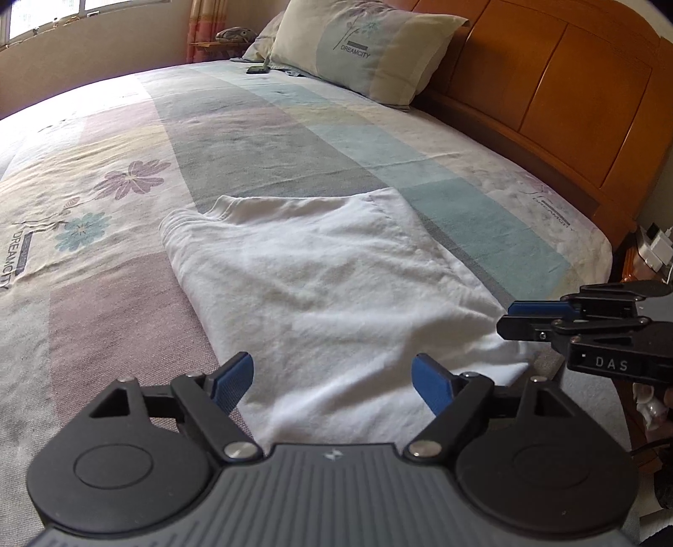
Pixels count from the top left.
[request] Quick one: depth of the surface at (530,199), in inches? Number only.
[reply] 19.2
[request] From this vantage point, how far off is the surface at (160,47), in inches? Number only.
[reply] 59.8
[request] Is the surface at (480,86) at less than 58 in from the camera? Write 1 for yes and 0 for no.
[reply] 1
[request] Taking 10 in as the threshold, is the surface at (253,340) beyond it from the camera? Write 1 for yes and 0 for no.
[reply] 0
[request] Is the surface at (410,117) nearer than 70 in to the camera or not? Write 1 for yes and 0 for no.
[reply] 1
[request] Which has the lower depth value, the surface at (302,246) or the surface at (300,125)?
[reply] surface at (302,246)
